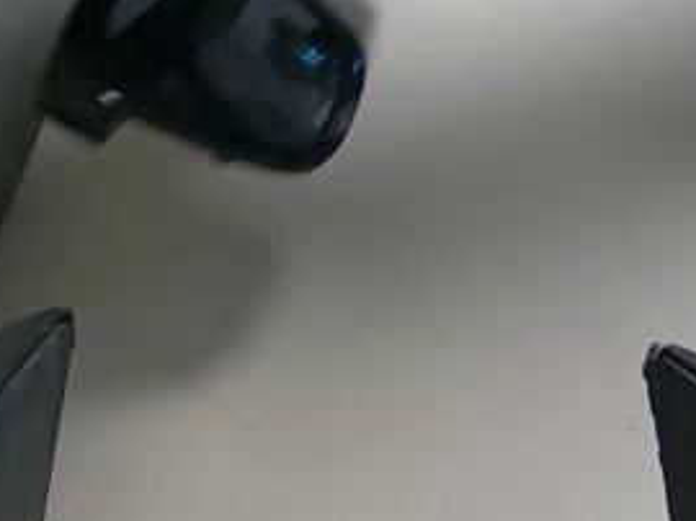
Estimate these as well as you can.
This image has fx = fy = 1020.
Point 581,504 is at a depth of 7.4 inches.
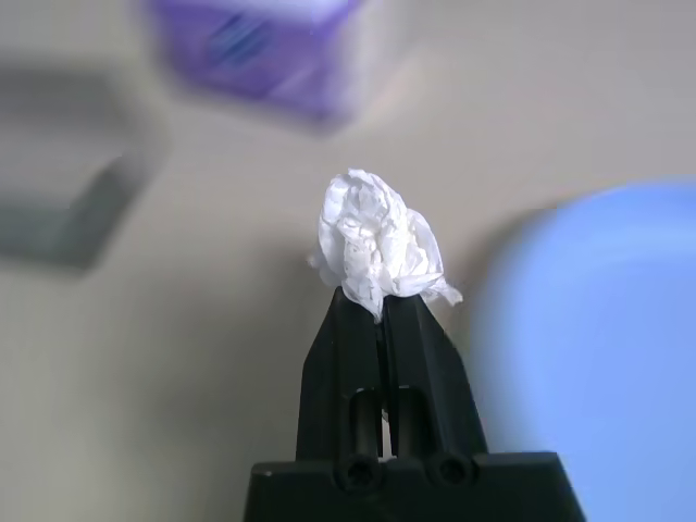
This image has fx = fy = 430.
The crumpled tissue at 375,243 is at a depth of 4.4 inches.
